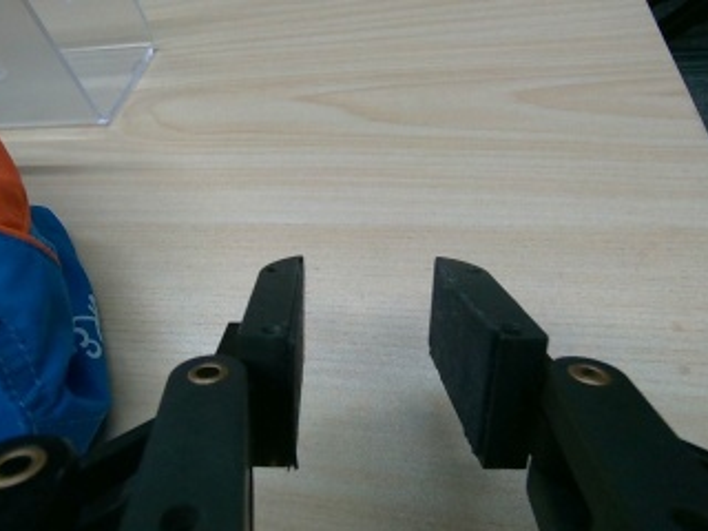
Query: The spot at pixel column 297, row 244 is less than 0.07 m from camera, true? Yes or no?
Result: No
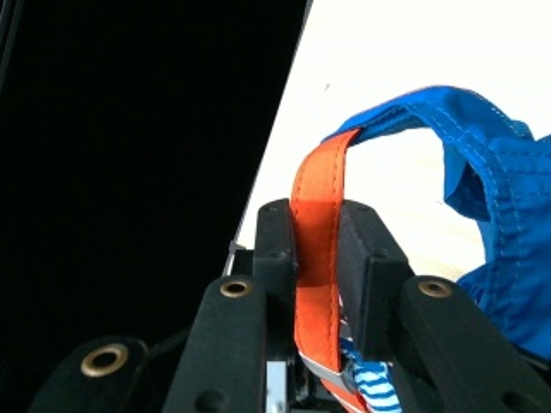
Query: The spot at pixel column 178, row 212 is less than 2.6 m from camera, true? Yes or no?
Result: Yes
